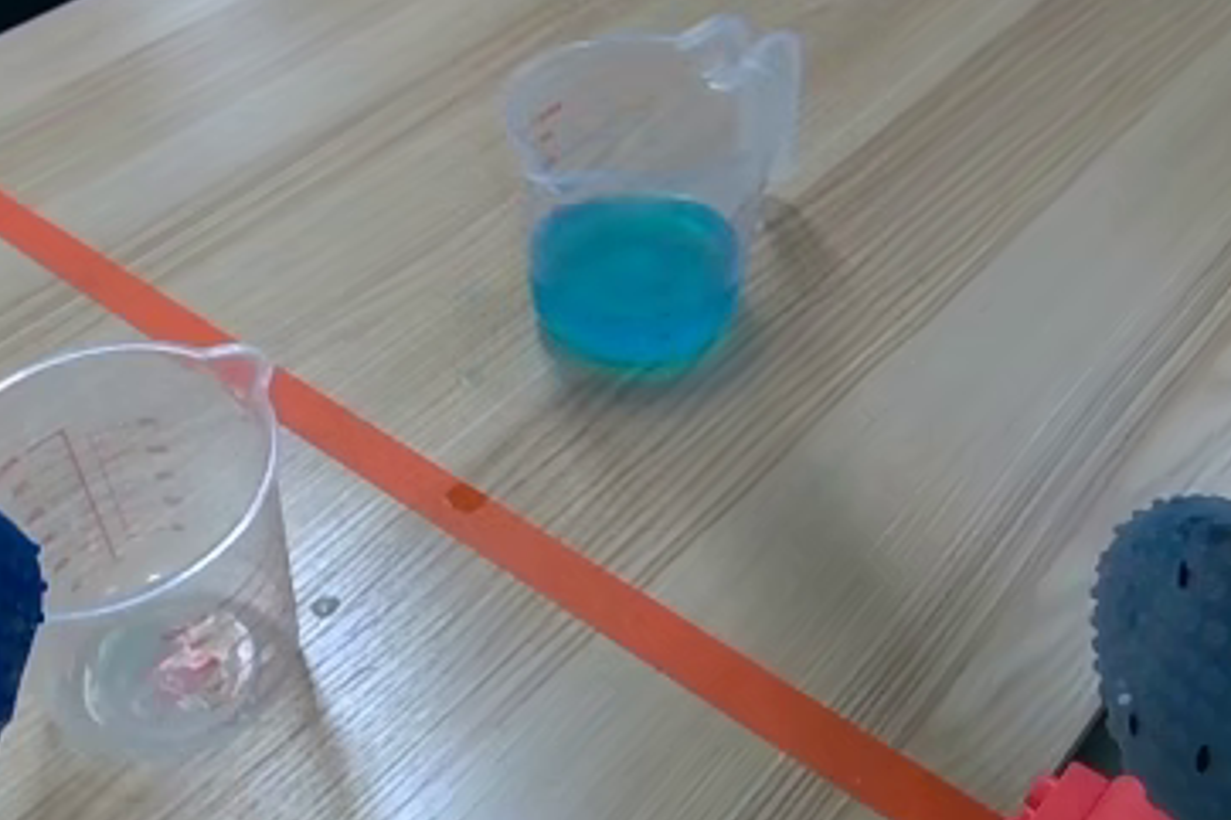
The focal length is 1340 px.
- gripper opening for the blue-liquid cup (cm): 8.2
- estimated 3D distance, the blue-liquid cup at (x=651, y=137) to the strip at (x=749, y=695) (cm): 21.6
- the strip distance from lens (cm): 37.5
